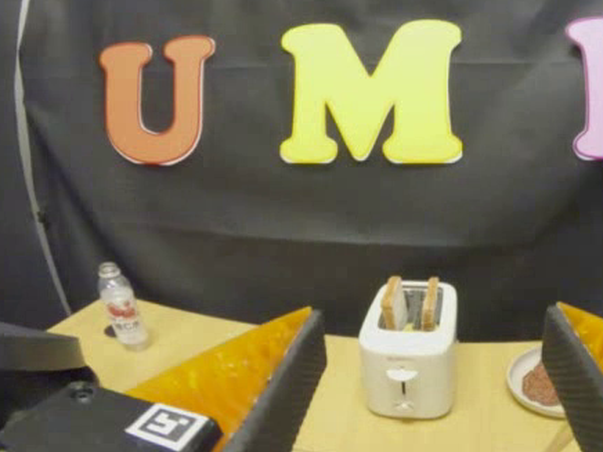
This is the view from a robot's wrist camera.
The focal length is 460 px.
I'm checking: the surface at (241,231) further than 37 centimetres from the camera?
yes
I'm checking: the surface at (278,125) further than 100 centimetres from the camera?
no
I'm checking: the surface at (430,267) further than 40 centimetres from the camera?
yes
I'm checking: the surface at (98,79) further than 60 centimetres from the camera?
yes
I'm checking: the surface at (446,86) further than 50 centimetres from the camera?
yes
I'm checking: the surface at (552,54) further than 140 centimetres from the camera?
no
